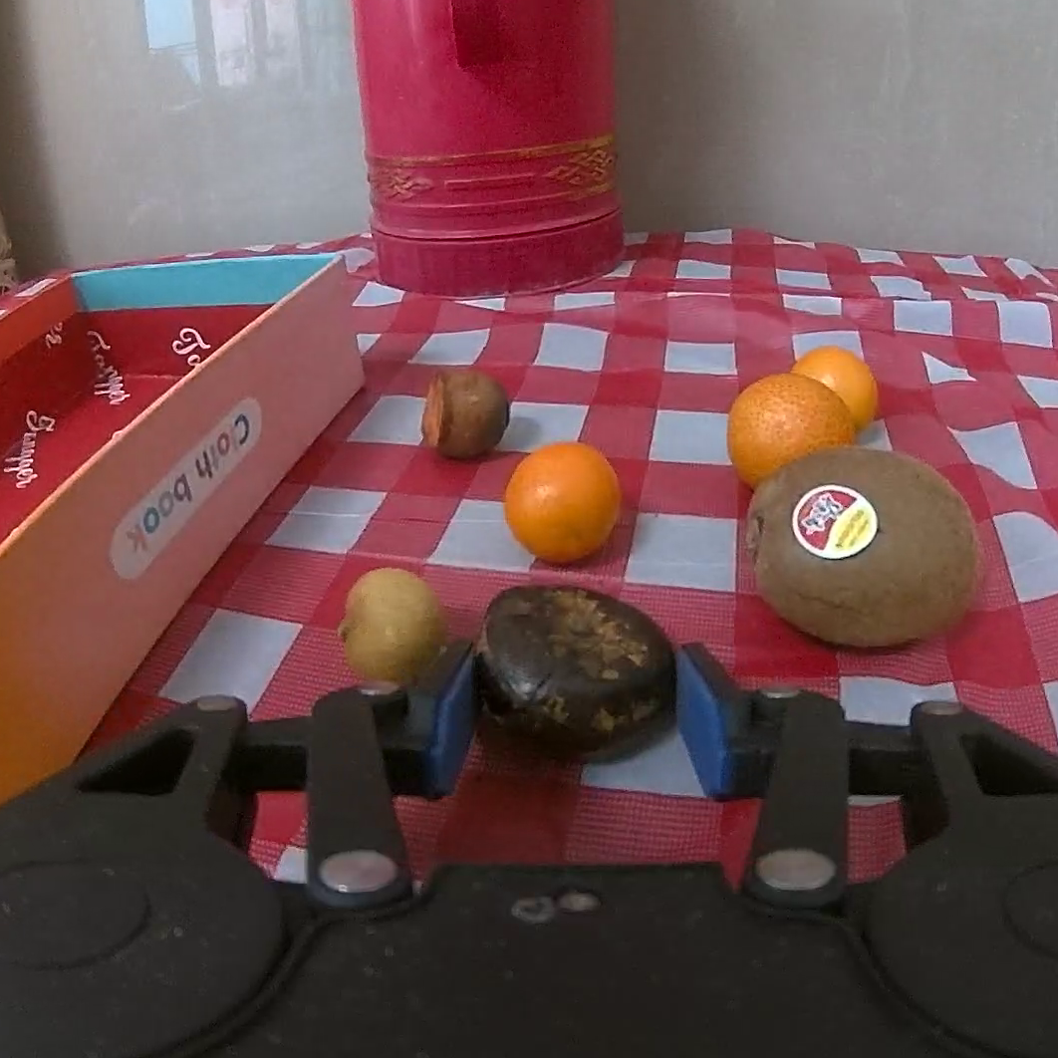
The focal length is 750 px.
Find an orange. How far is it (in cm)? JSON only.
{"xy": [562, 493], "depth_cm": 19.1}
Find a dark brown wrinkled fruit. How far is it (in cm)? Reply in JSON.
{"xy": [574, 668], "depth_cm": 12.5}
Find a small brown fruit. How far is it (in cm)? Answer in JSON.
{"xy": [861, 543], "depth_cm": 14.9}
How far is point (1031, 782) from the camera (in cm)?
6.9
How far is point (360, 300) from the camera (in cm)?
37.5
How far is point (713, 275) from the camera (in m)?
0.394
